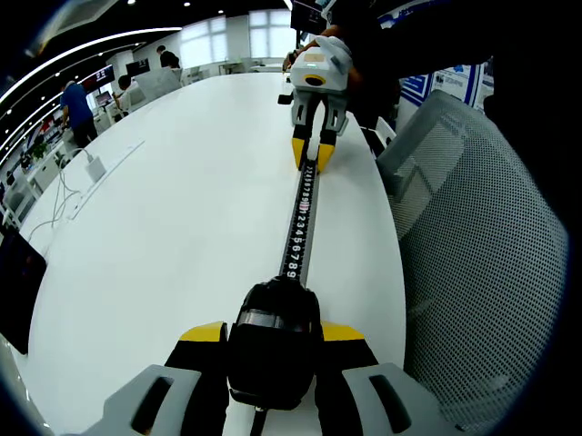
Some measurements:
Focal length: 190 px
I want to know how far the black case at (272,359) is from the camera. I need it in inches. about 2.7 inches
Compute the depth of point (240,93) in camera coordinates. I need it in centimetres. about 66.3 centimetres
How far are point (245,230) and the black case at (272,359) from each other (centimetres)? about 16.1 centimetres
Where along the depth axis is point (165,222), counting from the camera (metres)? about 0.221 metres
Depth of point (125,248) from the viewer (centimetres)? about 19.4 centimetres
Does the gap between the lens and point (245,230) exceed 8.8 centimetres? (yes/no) yes
